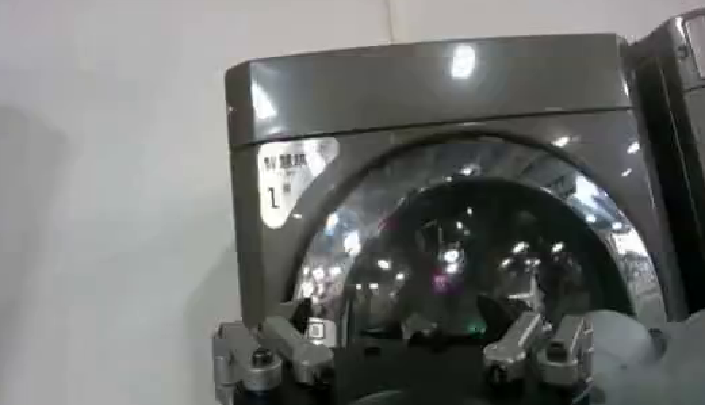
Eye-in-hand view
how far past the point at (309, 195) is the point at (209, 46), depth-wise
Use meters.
roughly 0.84m
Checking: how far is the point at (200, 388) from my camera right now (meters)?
roughly 1.27m
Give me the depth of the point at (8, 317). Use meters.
roughly 1.30m
